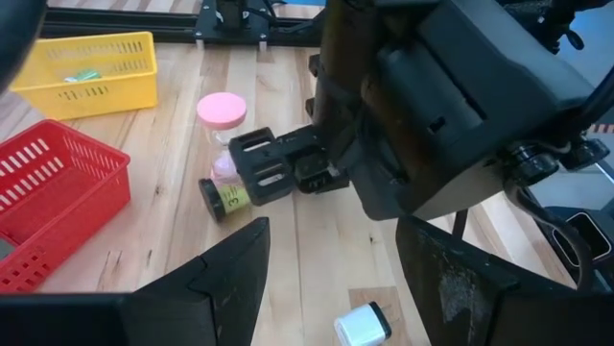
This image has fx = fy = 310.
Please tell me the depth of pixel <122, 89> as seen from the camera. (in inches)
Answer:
15.0 in
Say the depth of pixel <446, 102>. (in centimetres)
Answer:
11.0 cm
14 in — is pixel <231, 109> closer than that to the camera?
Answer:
yes
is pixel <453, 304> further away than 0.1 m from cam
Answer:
no
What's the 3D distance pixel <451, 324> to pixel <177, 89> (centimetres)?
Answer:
46.8 cm
